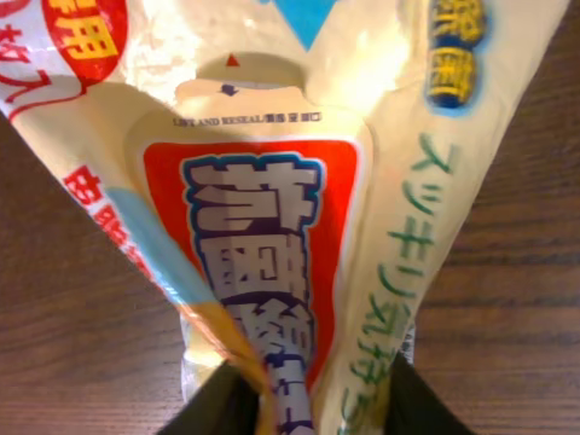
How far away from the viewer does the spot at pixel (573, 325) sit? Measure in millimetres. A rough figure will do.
93 mm
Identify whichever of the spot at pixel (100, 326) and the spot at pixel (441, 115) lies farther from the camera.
the spot at pixel (100, 326)
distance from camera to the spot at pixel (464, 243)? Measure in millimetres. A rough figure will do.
102 mm
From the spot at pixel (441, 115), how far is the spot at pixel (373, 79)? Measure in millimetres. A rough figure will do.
21 mm
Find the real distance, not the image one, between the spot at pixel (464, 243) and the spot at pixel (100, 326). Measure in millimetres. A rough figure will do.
137 mm
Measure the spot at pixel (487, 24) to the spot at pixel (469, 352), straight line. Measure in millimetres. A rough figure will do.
86 mm
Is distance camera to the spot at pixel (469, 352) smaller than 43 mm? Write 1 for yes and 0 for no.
0
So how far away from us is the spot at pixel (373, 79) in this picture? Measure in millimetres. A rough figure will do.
105 mm
